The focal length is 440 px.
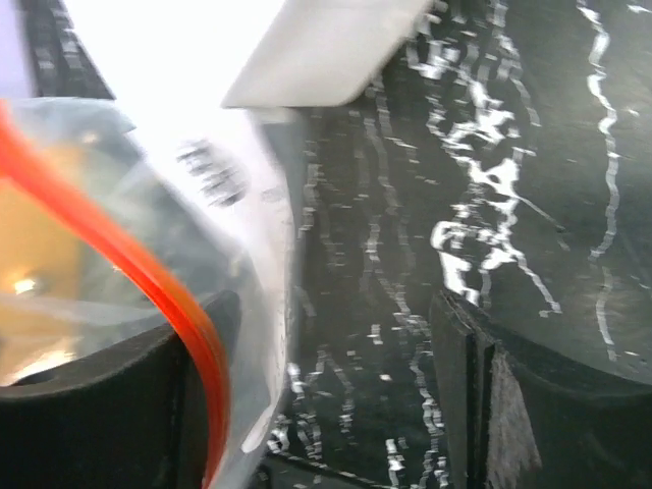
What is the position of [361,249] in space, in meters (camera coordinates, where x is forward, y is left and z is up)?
(0.334, -0.027, -0.004)

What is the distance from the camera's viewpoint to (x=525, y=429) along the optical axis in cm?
6.7

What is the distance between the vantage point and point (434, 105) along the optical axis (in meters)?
0.281

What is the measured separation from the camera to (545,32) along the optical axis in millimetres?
235

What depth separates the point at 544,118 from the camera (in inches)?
9.53

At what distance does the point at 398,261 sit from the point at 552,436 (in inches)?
10.17

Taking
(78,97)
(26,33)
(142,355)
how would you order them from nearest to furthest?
1. (142,355)
2. (78,97)
3. (26,33)

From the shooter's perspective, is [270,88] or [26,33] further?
[26,33]

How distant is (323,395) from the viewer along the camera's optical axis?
0.383 meters

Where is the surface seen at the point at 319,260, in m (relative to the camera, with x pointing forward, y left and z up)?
(0.361, 0.005, -0.013)

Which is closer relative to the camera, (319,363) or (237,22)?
(237,22)

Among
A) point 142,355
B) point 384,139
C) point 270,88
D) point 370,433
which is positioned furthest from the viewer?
point 370,433

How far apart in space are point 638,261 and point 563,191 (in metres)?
0.054

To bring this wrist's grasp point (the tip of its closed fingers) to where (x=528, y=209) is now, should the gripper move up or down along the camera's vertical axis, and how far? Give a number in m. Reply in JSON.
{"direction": "up", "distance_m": 0.040}

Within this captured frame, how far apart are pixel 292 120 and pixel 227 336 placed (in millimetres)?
251

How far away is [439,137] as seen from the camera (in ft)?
0.926

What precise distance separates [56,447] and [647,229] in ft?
0.859

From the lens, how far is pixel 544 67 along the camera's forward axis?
0.238 m

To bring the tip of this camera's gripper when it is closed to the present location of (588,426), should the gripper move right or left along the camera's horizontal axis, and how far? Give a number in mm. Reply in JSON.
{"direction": "right", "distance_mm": 28}

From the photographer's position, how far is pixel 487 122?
0.262 meters

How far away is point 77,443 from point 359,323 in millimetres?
292

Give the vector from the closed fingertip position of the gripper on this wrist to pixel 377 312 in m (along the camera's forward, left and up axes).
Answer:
(0.185, -0.037, -0.033)

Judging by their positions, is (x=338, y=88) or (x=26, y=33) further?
(x=26, y=33)

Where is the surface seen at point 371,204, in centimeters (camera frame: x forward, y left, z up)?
(32.2, -3.4, 2.9)

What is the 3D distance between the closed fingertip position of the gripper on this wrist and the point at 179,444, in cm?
6.6

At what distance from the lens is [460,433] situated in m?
0.107

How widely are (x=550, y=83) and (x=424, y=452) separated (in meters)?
0.269
